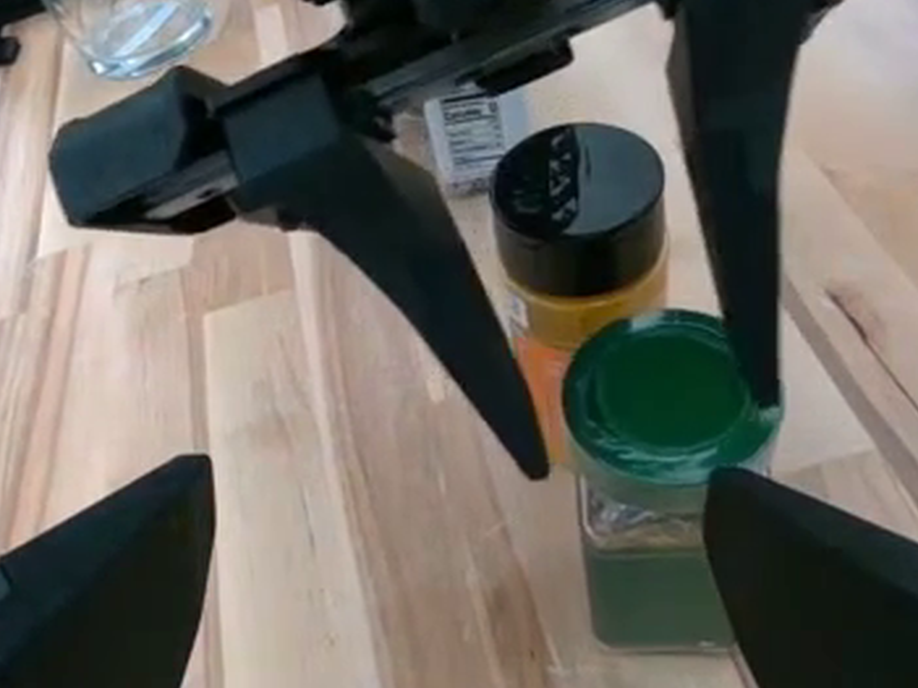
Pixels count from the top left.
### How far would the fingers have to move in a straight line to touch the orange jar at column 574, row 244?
about 9.9 centimetres

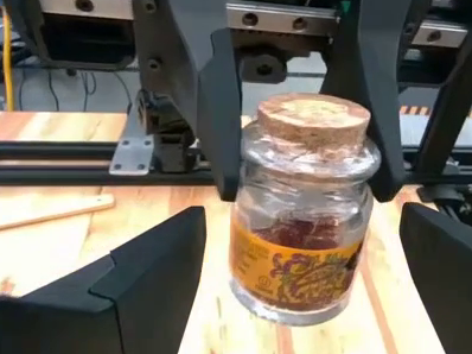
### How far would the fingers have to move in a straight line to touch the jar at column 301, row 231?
about 1.3 centimetres

